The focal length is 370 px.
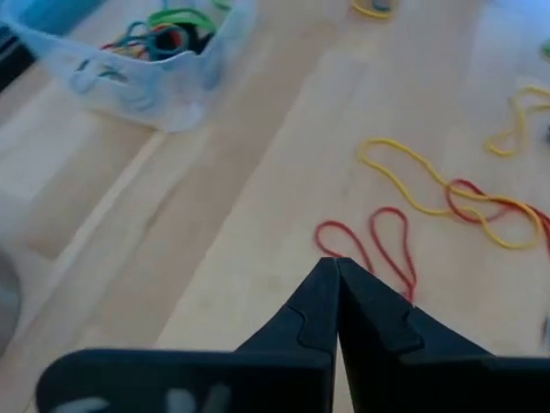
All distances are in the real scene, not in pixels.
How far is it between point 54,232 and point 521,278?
34.2 centimetres

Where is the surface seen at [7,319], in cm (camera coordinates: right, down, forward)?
(-16.7, 7.0, 23.5)

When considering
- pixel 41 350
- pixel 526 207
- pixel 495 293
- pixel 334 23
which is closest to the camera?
pixel 41 350

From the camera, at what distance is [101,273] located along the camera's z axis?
0.259 metres

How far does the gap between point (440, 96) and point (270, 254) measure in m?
0.226

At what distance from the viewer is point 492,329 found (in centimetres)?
24.4

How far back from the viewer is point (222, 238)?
0.897 feet

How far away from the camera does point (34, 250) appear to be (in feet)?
0.875

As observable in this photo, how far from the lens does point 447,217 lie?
11.22 inches

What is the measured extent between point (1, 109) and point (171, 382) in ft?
1.251

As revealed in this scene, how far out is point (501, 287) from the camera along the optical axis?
0.258m

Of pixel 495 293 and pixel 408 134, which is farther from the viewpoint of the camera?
pixel 408 134

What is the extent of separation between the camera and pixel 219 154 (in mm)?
309

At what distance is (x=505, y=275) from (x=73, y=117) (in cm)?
36.9

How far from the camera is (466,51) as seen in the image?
1.245 feet

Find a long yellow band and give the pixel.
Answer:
(442,196)

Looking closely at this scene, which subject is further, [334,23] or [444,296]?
[334,23]

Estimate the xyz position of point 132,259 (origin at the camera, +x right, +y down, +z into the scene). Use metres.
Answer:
(-0.100, 0.038, 0.264)
